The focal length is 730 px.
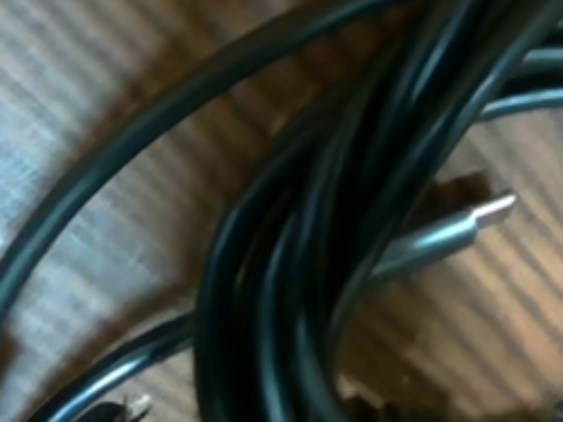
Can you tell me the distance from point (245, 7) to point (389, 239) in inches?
1.38

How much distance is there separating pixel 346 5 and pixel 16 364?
75mm

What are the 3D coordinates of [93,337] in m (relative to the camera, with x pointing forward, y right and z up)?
(0.116, -0.029, -0.019)

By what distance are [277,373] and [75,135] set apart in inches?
1.68

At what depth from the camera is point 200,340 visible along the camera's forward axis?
0.348 feet

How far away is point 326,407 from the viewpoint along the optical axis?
105 millimetres

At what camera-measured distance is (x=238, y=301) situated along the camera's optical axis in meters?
0.104

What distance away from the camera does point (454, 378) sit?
128mm

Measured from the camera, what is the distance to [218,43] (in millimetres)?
95

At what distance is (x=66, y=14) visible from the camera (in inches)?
3.64

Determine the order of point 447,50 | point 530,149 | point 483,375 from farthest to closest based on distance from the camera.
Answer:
point 483,375 → point 530,149 → point 447,50

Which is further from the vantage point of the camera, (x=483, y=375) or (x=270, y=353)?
(x=483, y=375)

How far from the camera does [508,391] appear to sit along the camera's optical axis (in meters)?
0.131

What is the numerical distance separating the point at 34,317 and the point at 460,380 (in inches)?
2.82

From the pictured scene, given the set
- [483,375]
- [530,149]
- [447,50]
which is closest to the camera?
[447,50]

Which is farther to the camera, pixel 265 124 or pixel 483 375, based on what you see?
pixel 483 375

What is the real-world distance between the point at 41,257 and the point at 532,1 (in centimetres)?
7.4

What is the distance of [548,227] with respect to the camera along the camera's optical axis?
0.114m

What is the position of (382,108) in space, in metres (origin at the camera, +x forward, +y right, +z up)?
(0.090, 0.013, 0.013)

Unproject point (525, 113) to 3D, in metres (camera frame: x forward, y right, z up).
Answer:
(0.104, 0.036, 0.014)

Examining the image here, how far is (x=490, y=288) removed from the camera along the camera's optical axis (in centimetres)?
11.9

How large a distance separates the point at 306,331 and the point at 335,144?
0.026 metres
